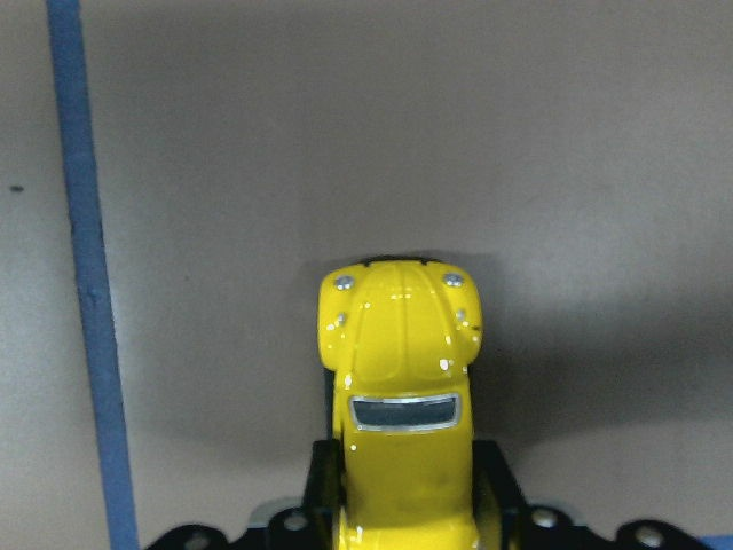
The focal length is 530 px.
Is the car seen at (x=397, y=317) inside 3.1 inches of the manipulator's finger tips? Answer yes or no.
Yes.
